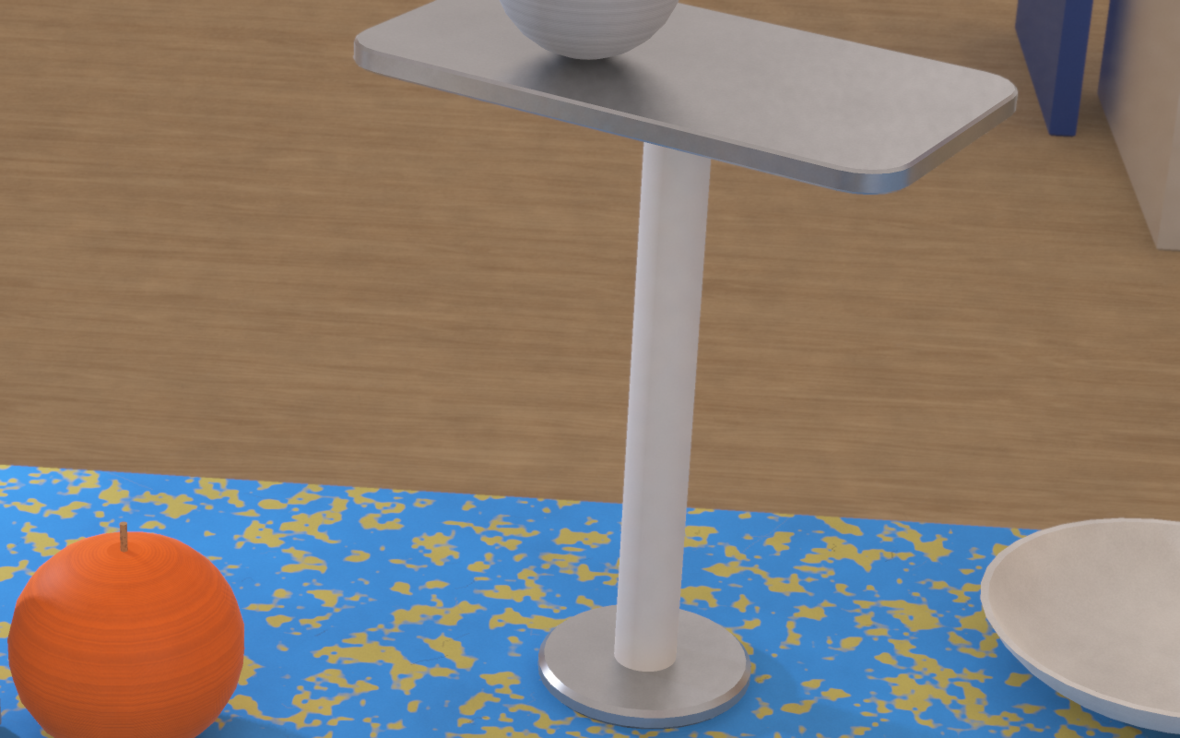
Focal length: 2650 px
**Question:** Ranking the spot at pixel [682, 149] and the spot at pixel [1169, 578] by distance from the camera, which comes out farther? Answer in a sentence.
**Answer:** It's the spot at pixel [1169, 578].

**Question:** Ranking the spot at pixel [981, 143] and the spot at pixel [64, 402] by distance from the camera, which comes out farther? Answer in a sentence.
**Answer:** It's the spot at pixel [981, 143].

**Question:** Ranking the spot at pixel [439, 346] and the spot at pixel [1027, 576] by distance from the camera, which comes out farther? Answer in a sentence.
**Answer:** It's the spot at pixel [439, 346].

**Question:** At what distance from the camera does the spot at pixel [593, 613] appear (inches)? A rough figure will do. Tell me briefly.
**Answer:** 39 inches or so.

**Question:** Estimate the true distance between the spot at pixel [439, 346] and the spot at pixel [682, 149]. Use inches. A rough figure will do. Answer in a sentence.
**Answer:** I get 83 inches.

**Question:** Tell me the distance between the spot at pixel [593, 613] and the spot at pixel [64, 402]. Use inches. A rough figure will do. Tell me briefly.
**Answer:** approx 73 inches

